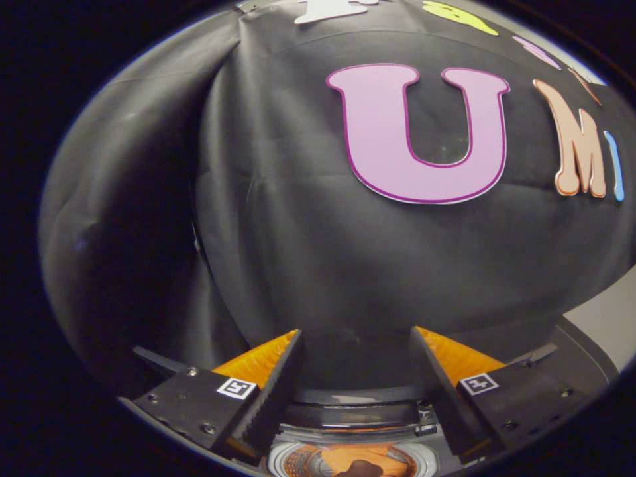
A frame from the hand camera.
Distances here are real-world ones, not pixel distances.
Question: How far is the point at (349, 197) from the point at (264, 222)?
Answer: about 15.6 centimeters

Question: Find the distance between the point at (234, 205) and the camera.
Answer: about 34.2 centimeters

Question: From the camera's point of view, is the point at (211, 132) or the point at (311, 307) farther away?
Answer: the point at (311, 307)

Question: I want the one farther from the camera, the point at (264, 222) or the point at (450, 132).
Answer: the point at (264, 222)

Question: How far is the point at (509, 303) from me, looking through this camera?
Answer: about 29.8 centimeters

